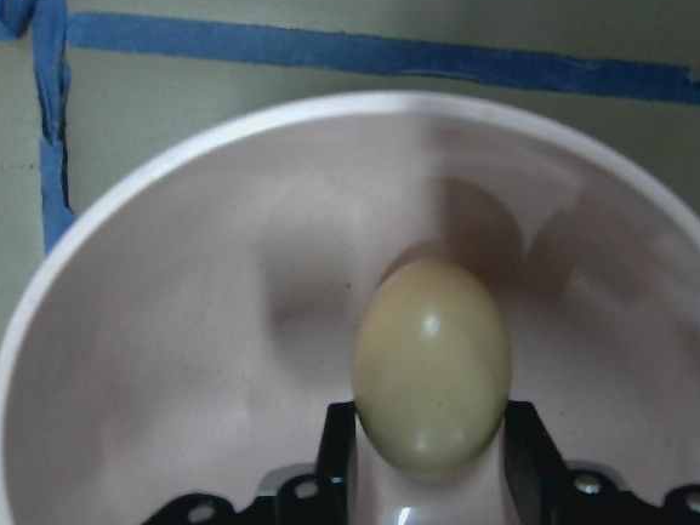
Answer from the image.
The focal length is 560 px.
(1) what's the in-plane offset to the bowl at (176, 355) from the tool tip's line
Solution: 68 mm left and 27 mm up
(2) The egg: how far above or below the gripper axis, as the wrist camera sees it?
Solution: 28 mm up
